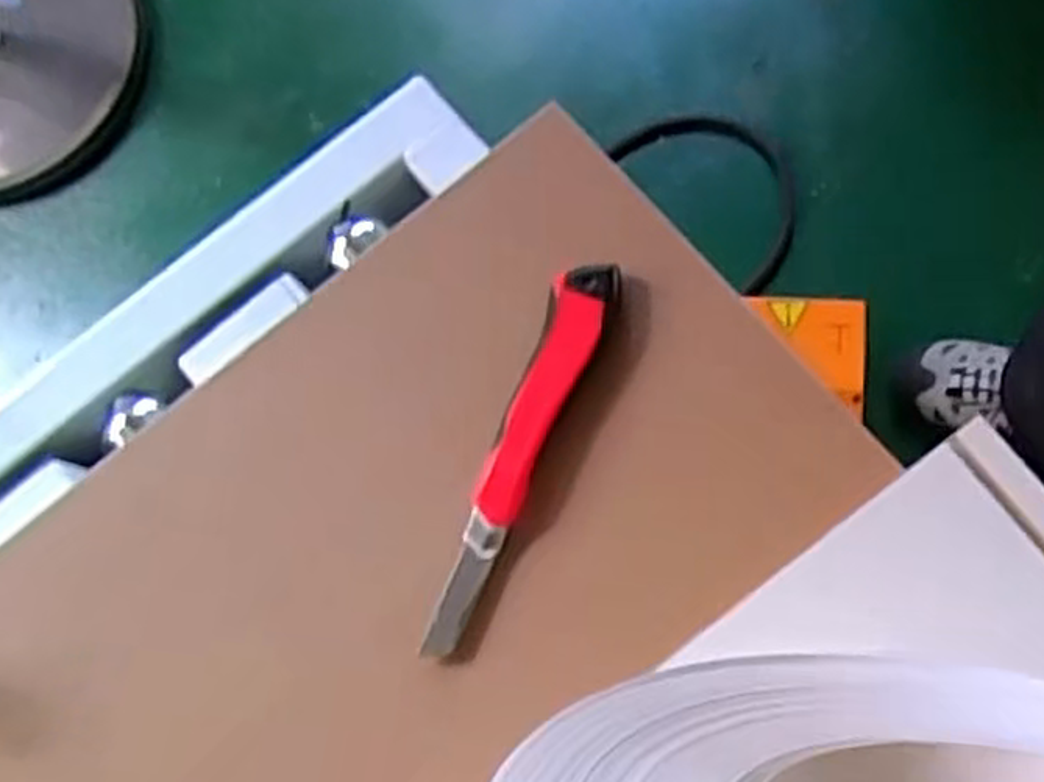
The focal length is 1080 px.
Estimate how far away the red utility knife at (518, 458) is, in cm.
56.5
